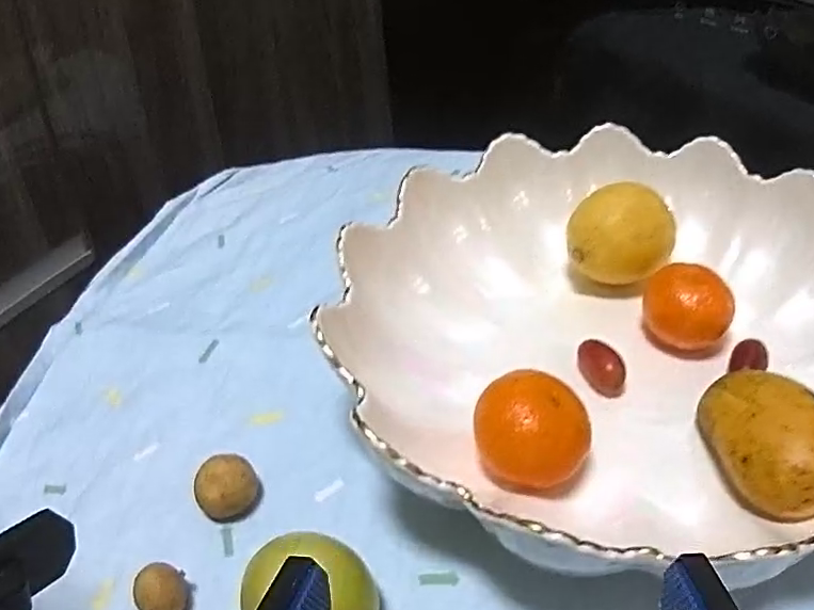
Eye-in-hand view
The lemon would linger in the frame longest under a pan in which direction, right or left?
right
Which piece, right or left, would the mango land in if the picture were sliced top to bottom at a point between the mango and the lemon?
right
